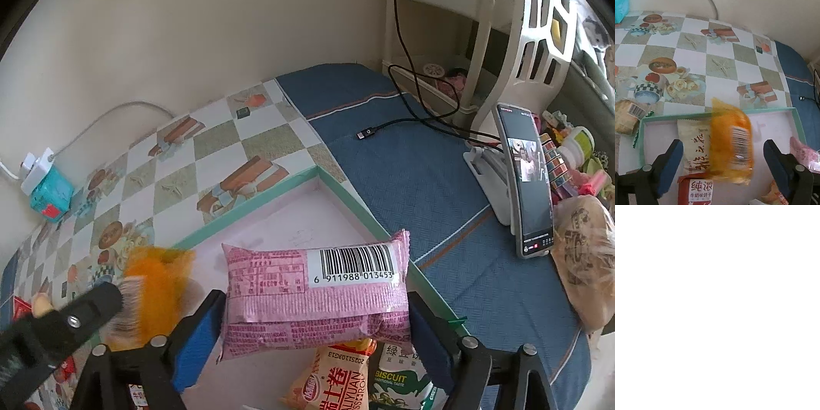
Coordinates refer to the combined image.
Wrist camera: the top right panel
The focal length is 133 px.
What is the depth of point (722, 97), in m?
0.234
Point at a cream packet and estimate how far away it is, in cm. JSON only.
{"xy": [695, 148], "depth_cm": 16.5}
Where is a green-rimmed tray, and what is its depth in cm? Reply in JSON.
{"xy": [797, 116], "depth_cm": 25.4}
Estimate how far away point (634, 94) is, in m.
0.180
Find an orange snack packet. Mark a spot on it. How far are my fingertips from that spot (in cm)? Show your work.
Where the fingertips would meet: pixel (722, 141), depth: about 13.1 cm
Orange snack packet: pixel (734, 142), depth: about 15.3 cm
Forward = object depth - fingertip depth = 15.3 - 13.1 = 2.2 cm
Right of the fingertips: about 1.4 cm
Down from the fingertips: about 0.7 cm
Distance = sqrt(forward^2 + right^2 + down^2) = sqrt(2.2^2 + 1.4^2 + 0.7^2) = 2.7 cm
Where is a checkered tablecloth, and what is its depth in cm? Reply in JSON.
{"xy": [701, 62], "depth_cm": 25.0}
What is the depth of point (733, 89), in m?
0.251
